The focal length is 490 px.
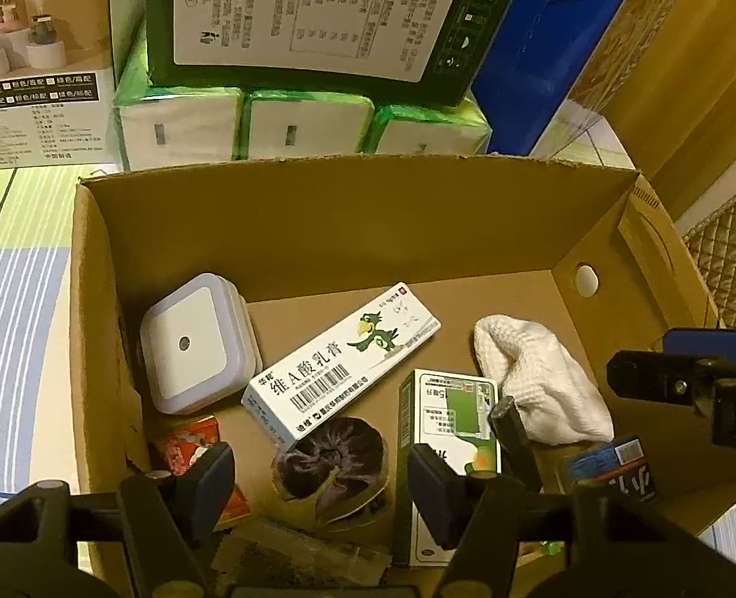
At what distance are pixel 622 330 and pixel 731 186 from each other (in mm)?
736

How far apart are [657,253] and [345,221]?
0.21 meters

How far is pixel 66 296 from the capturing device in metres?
0.28

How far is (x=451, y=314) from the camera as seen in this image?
0.35 m

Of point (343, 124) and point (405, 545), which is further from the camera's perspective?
point (343, 124)

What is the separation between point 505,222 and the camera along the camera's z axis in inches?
12.16

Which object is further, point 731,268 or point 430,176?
point 731,268

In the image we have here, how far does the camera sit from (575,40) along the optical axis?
0.30 metres

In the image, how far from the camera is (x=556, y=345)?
301 mm

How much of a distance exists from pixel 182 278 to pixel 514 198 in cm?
19.8

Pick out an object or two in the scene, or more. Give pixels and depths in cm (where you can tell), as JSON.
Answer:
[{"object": "blue packet", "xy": [609, 473]}, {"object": "white cloth", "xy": [534, 376], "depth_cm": 28.3}, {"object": "red packet", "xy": [184, 449]}, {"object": "white humidifier box", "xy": [35, 47], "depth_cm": 23.1}, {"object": "green bird", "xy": [374, 333], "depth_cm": 28.6}, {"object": "white square night light", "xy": [195, 344], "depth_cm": 24.4}]

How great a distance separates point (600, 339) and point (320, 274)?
221 mm

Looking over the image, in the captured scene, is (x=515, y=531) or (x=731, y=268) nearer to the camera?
(x=515, y=531)

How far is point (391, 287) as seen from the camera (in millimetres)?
345

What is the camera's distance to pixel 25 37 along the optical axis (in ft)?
0.72

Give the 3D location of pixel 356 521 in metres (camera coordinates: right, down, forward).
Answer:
(-0.005, 0.124, 0.255)

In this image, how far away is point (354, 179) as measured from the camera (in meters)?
0.23

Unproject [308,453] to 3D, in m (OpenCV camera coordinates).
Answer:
(-0.031, 0.083, 0.254)
